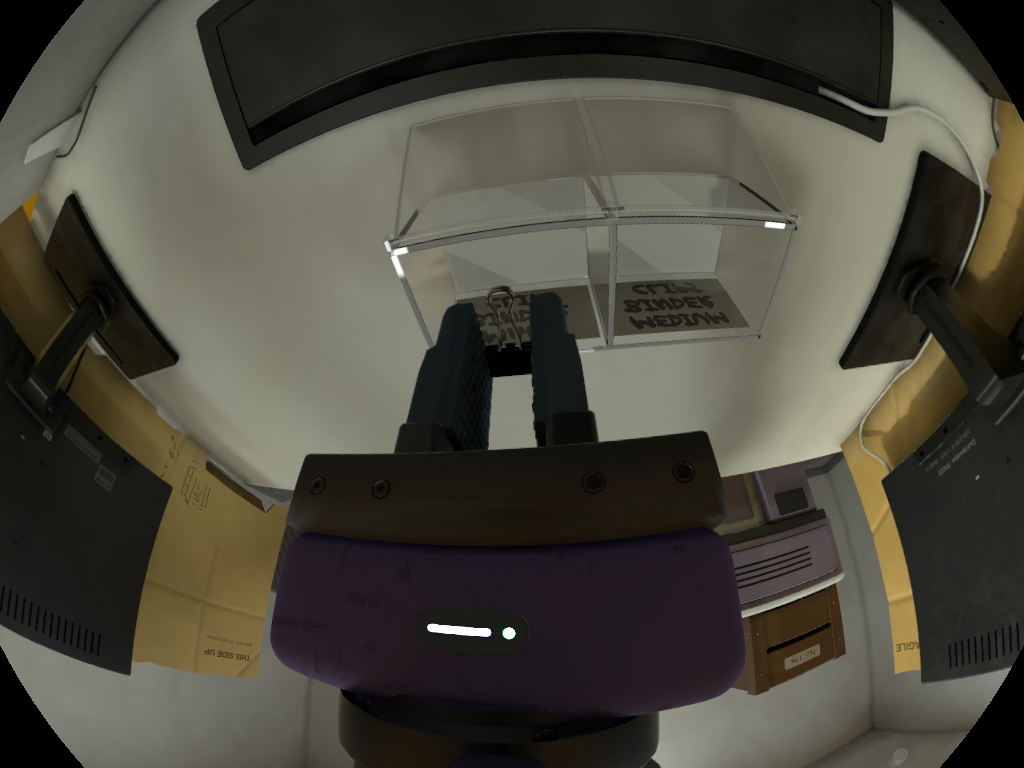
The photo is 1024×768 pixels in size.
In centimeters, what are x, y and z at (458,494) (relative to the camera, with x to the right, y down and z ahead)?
(-1.0, 2.1, 6.4)

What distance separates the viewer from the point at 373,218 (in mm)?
168

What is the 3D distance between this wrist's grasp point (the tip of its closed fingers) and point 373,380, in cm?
18.4

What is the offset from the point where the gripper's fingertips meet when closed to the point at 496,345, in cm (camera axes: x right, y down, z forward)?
(-0.5, 0.3, 0.0)

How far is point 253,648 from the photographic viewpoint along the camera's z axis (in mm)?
384

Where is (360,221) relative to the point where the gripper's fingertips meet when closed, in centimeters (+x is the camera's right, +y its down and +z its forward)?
(-8.5, -7.4, 3.8)

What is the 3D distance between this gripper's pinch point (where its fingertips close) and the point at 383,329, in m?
0.137

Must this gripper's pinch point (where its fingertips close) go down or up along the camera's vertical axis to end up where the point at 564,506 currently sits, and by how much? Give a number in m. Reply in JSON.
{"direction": "down", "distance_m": 0.040}

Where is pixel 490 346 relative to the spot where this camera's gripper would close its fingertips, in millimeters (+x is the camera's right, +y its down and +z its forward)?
(-7, 3, 0)

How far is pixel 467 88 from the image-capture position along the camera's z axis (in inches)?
4.51

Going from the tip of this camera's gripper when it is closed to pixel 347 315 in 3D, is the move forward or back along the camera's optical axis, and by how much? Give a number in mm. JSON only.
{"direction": "forward", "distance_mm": 91}

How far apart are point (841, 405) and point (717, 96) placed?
0.399m

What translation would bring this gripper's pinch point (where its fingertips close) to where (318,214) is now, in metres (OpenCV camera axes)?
(-0.111, -0.081, 0.032)

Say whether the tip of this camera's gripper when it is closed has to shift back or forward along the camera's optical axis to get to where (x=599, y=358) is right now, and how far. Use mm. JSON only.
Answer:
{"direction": "forward", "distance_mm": 119}

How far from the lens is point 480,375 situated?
117 mm

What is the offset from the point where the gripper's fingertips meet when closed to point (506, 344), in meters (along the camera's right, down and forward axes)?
(-0.001, 0.003, -0.001)

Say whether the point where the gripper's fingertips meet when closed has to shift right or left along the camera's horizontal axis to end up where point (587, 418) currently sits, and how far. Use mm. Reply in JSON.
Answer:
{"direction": "right", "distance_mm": 18}

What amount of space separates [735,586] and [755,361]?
0.879 ft

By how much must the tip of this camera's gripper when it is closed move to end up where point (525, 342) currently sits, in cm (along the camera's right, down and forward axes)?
(0.6, 0.2, -0.2)

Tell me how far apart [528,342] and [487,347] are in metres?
0.016
